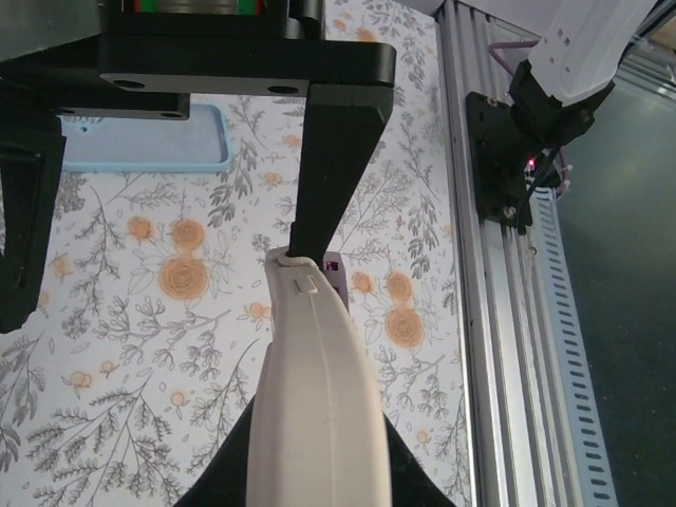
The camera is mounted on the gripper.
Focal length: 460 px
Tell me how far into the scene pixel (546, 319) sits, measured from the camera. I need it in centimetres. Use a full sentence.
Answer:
The depth of pixel (546, 319) is 50.3 cm.
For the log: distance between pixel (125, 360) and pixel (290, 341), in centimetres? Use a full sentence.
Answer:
The direct distance between pixel (125, 360) and pixel (290, 341) works out to 29.1 cm.
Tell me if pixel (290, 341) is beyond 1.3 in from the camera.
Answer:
yes
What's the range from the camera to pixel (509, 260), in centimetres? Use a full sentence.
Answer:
The camera sees pixel (509, 260) at a depth of 52.1 cm.
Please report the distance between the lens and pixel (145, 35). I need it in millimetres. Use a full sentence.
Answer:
The camera is separated from pixel (145, 35) by 101 mm.
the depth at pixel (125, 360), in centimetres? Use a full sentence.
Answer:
The depth of pixel (125, 360) is 32.1 cm.
